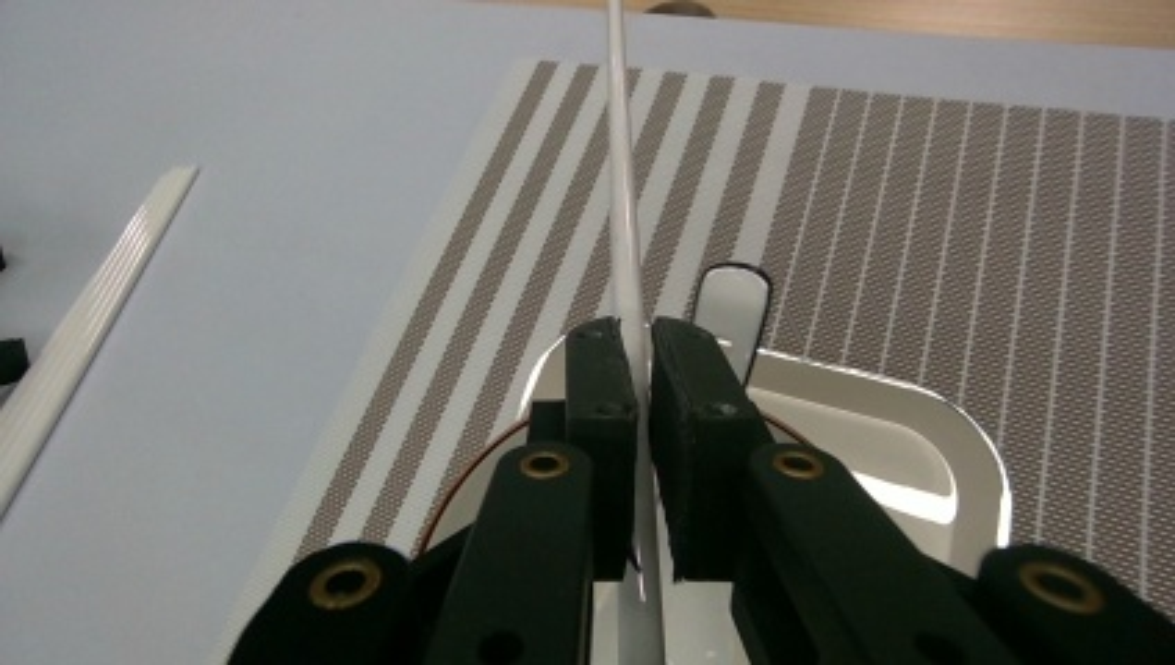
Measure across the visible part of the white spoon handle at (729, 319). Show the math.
Real span: about 1.6 cm
Endpoints: (695, 311), (762, 328)
Span in pixels = sqrt((762 - 695)^2 + (328 - 311)^2) = 69 px
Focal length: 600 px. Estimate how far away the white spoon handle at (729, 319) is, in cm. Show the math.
Distance = focal length * real span / span in pixels = 600 * 1.6 / 69 = 13.9 cm
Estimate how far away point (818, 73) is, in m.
0.266
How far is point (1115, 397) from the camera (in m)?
0.189
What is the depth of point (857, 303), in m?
0.220
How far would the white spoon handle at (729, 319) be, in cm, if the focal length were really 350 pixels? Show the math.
Distance = focal length * real span / span in pixels = 350 * 1.6 / 69 = 8.1 cm
